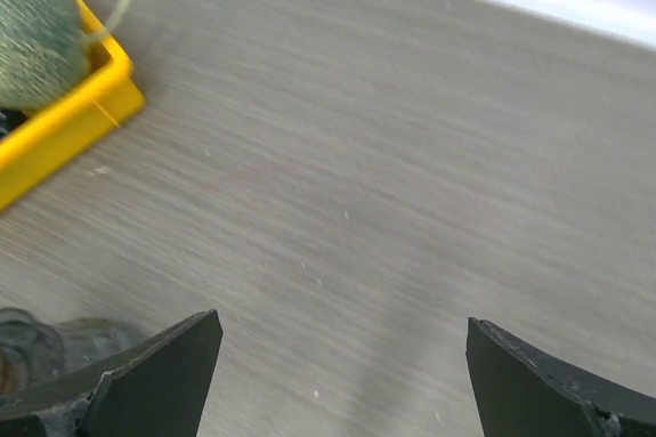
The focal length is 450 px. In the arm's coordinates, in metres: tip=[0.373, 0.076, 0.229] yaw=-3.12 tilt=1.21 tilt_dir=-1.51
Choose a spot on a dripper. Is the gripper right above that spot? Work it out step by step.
Dripper: at (22, 338)
Going straight down, the gripper lands at: (376, 385)
Error right in the image ≈ -0.216 m
Error up in the image ≈ 0.019 m
Image right, in the arm's axes = (cos(yaw), sin(yaw)) = (cos(-3.12), sin(-3.12)) = (-1.000, -0.022)
Image up, in the arm's axes = (-sin(yaw), cos(yaw)) = (0.022, -1.000)
Move = error right × image right + error up × image up = -0.216 × (-1.000, -0.022) + 0.019 × (0.022, -1.000) = (0.216, -0.014) m
Goal = tip + move = (0.373, 0.076) + (0.216, -0.014) = (0.589, 0.062) m
Length of the move = √(0.216² + (-0.014)²) = 0.216 m
Lined up (within 0.02 m)? 0.216 ≥ 0.02, so no
